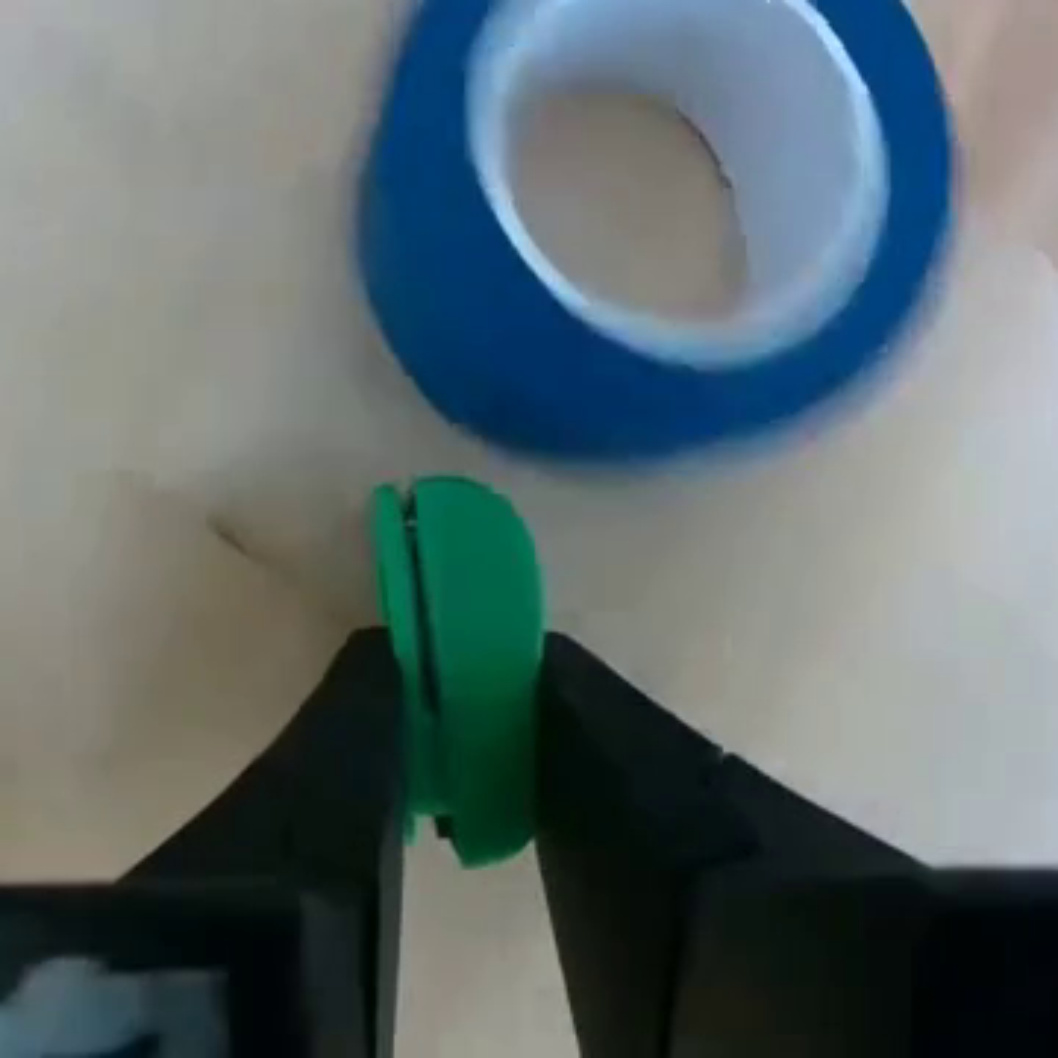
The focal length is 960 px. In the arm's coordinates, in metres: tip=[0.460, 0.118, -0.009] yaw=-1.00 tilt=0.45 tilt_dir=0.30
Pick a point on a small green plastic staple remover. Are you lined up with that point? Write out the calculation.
Small green plastic staple remover: pixel (456, 662)
Where the gripper would land: (480, 690)
Gap right in the picture ≈ -0.007 m
Gap up in the picture ≈ 0.004 m
Picture right, in the arm's axes = (cos(yaw), sin(yaw)) = (cos(-1.00), sin(-1.00)) = (0.540, -0.841)
Picture up, in the arm's axes = (-sin(yaw), cos(yaw)) = (0.841, 0.540)
Move = gap right × picture right + gap up × picture up = -0.007 × (0.540, -0.841) + 0.004 × (0.841, 0.540) = (0.000, 0.008) m
Target = tip + move = (0.460, 0.118) + (0.000, 0.008) = (0.460, 0.126) m
Distance to move = √(0.000² + 0.008²) = 0.008 m
Lined up (within 0.02 m)? 0.008 < 0.02, so yes
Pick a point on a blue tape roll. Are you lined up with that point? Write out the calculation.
Blue tape roll: pixel (659, 218)
Where the gripper would land: (480, 690)
Gap right in the picture ≈ 0.019 m
Gap up in the picture ≈ 0.054 m
Picture right, in the arm's axes = (cos(yaw), sin(yaw)) = (cos(-1.00), sin(-1.00)) = (0.540, -0.841)
Picture up, in the arm's axes = (-sin(yaw), cos(yaw)) = (0.841, 0.540)
Move = gap right × picture right + gap up × picture up = 0.019 × (0.540, -0.841) + 0.054 × (0.841, 0.540) = (0.056, 0.013) m
Target = tip + move = (0.460, 0.118) + (0.056, 0.013) = (0.516, 0.131) m
Distance to move = √(0.056² + 0.013²) = 0.057 m
Lined up (within 0.02 m)? 0.057 ≥ 0.02, so no
